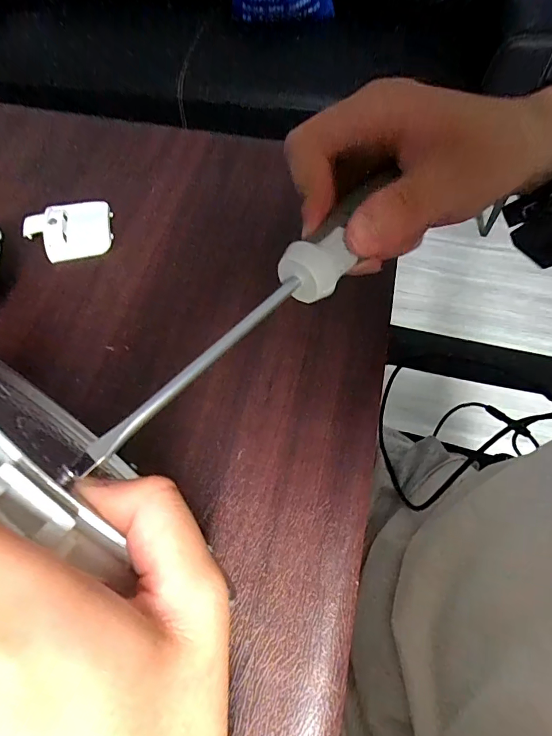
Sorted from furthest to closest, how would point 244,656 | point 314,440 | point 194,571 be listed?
point 314,440, point 244,656, point 194,571

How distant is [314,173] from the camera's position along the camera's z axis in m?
0.169

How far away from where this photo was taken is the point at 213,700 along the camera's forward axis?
0.105m

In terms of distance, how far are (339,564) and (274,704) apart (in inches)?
3.40

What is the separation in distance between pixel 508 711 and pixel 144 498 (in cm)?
26.7

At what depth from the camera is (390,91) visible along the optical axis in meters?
0.166

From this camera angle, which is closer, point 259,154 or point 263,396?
point 263,396

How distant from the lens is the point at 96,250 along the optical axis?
0.420m

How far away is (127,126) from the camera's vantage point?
1.661 ft

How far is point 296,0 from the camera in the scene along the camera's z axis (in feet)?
3.734

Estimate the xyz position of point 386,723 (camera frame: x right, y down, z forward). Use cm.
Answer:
(9.2, 29.5, 35.0)

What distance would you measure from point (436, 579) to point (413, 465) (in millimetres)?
163

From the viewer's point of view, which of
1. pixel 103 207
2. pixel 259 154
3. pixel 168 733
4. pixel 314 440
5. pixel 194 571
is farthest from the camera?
pixel 259 154

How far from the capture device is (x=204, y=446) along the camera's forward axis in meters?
0.326

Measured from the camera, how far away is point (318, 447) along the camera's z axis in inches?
12.71

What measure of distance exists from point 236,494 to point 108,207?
1.067 feet

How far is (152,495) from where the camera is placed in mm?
123

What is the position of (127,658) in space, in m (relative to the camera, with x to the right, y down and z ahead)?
(-0.031, 0.060, 0.087)

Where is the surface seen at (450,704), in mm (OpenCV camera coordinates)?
(127, 245, 306)

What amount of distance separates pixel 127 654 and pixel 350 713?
1.382ft

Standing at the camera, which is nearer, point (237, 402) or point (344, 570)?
point (344, 570)

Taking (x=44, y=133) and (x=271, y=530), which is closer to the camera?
(x=271, y=530)

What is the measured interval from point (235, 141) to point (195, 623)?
0.505m
